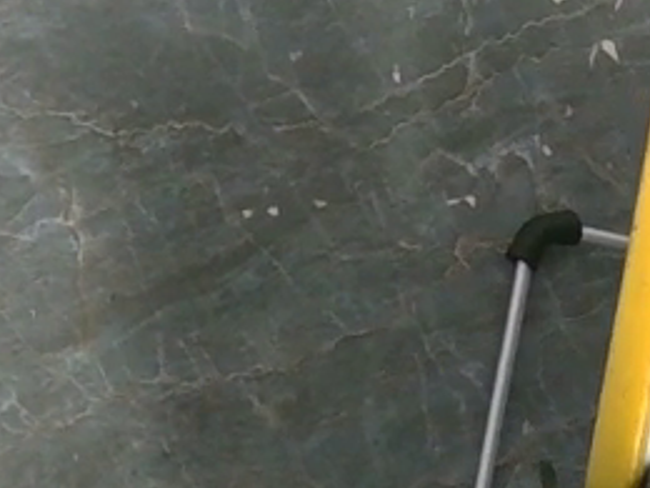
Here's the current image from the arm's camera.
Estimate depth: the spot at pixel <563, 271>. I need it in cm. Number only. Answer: 34.7
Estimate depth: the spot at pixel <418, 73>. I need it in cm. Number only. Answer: 33.8
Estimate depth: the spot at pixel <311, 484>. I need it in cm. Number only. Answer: 32.3
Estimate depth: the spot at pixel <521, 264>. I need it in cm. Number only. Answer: 34.1
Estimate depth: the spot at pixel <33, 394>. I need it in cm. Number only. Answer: 30.6
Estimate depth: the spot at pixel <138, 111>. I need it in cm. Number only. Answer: 31.7
